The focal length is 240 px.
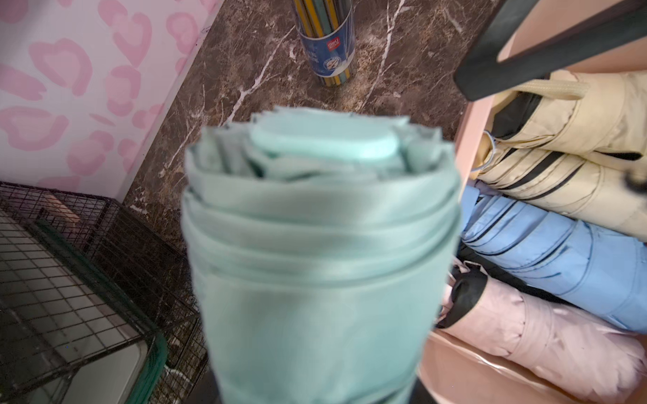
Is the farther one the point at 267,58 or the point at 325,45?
the point at 267,58

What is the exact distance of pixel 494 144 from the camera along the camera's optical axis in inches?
8.95

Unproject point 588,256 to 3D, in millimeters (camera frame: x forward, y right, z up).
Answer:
(201, 212, -40)

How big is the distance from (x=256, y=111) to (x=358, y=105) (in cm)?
15.8

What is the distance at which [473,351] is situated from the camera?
0.245 m

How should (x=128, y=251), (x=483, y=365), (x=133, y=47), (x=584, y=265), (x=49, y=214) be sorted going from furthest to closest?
(x=128, y=251), (x=133, y=47), (x=49, y=214), (x=483, y=365), (x=584, y=265)

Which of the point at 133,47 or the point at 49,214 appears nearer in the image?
the point at 49,214

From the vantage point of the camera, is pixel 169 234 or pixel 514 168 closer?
pixel 514 168

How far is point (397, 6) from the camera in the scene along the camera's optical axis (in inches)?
13.59

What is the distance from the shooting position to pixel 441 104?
31.9cm

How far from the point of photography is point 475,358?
24.3 cm

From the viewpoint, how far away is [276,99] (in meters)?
0.364

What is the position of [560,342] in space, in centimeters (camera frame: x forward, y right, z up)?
(20.7, 19.6, -10.9)

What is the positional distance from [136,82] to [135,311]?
0.352 metres

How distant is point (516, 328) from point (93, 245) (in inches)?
23.74

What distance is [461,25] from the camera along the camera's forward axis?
1.069 ft

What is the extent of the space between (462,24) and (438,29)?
0.029 metres

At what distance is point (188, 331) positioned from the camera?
350 millimetres

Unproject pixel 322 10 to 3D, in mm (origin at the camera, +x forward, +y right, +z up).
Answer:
(226, -2, 174)

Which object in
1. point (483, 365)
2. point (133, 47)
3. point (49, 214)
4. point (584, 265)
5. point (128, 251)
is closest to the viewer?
point (584, 265)

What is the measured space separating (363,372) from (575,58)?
12.4 cm

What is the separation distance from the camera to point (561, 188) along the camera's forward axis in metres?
0.211

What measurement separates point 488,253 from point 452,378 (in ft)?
0.365
